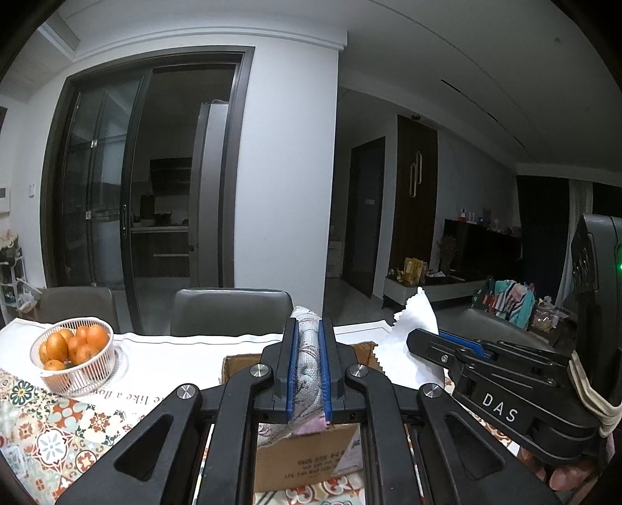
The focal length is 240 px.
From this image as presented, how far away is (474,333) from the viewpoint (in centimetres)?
51.3

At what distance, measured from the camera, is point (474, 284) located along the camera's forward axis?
2654 mm

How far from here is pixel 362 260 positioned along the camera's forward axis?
10.716 feet

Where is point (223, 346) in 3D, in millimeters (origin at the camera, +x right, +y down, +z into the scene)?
(-217, 211, 562)

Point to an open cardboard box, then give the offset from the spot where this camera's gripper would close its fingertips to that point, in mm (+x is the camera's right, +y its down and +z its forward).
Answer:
(306, 461), offset (-1, 180, 64)

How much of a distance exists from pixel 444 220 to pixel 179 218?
371.0 centimetres

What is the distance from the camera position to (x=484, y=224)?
2.909 m

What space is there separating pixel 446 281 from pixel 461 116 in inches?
87.42

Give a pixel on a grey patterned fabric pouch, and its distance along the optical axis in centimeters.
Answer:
(306, 373), 9.5 centimeters

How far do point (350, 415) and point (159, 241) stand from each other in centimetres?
347.0

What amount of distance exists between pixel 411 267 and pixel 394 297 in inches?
14.52

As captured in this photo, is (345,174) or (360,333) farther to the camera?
(345,174)

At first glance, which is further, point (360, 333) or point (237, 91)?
point (237, 91)

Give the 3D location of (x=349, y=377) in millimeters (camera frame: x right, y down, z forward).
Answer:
(15, 40, 77)

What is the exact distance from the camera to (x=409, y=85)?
6.120 ft

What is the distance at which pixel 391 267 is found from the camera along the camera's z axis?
8.634ft

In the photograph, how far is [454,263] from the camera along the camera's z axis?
2.656 metres

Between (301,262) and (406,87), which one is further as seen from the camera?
(406,87)

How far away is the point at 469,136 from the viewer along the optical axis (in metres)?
2.409

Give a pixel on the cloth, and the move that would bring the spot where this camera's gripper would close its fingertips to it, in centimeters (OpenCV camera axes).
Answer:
(413, 318), offset (7.8, 0.5, 3.1)
